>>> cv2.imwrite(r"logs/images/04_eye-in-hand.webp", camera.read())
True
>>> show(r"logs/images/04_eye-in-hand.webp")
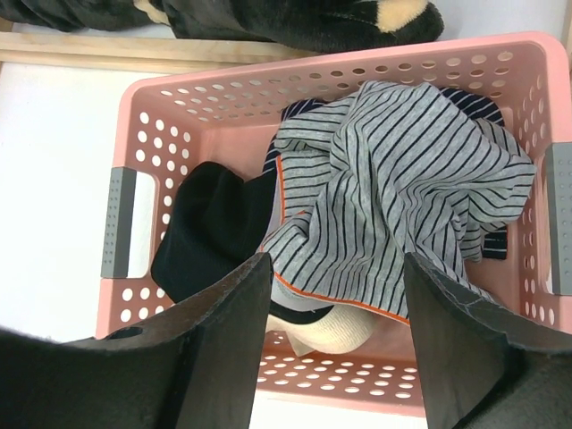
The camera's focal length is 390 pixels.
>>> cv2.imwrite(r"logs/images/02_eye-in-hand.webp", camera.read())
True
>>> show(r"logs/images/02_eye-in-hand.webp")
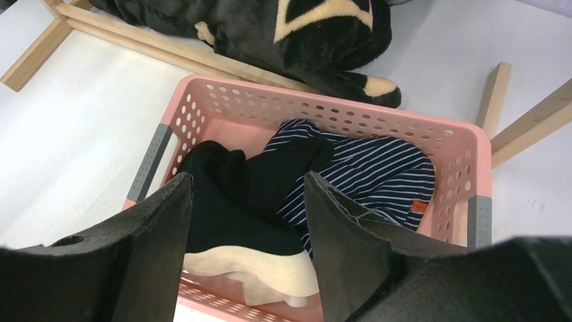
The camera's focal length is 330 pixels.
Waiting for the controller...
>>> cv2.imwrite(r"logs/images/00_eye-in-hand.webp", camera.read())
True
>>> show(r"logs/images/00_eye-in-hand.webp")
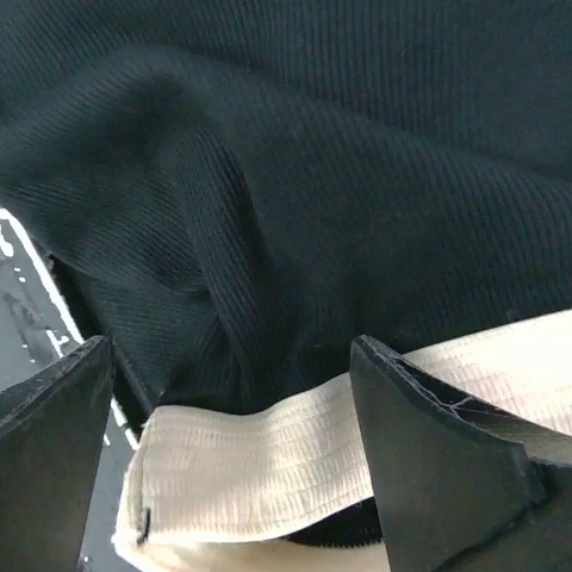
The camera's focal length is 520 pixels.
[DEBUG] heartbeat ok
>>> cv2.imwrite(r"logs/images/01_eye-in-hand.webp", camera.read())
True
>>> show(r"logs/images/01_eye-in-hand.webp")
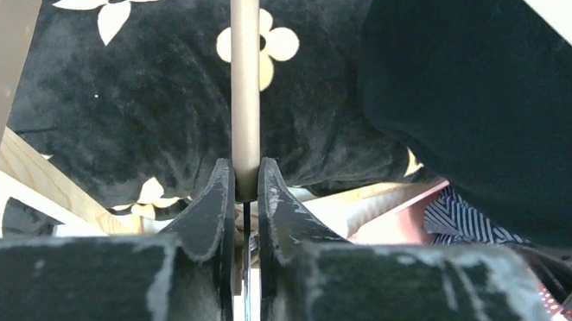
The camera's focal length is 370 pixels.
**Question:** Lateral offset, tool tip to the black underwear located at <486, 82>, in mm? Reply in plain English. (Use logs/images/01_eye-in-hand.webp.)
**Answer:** Roughly 178mm to the right.

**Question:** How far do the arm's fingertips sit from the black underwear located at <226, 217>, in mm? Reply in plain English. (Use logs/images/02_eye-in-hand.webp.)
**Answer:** 130mm from the fingertips.

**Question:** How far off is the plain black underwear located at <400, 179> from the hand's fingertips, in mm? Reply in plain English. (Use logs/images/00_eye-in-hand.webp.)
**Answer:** I estimate 65mm.

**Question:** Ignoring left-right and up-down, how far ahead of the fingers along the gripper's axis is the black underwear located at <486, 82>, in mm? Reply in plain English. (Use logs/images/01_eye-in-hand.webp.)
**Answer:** I'd say 117mm.

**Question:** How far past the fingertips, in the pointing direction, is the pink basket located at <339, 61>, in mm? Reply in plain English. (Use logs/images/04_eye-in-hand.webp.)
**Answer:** It's 147mm.

